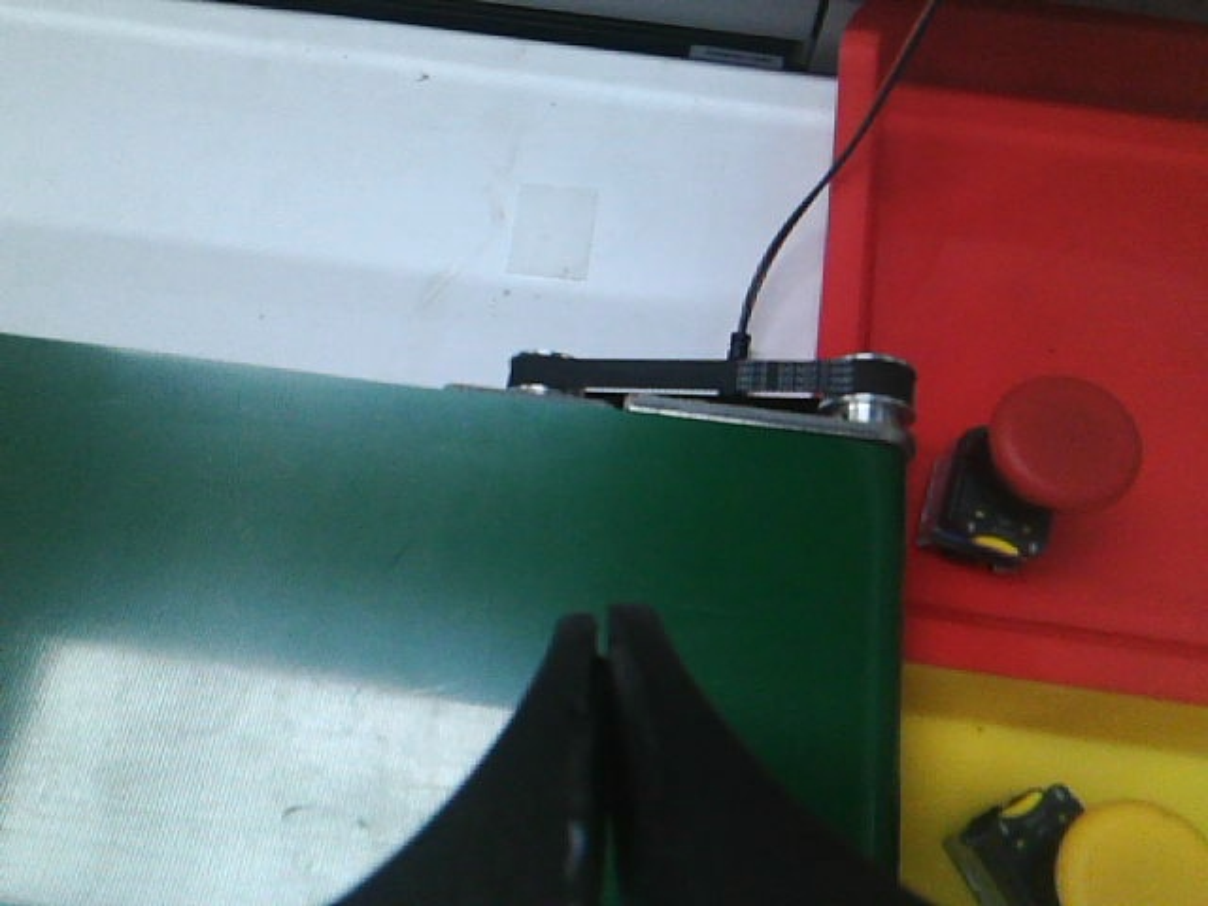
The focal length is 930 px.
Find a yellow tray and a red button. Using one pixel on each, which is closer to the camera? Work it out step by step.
Yellow tray: at (984, 737), depth ~ 28.8 cm
Red button: at (1063, 435), depth ~ 24.3 cm
Comparison: 24.3 < 28.8
Closer: red button
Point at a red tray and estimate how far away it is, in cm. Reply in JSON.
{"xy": [1022, 202], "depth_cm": 35.9}
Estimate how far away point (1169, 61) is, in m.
0.350
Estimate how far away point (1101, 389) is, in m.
0.247
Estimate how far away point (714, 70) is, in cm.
38.3
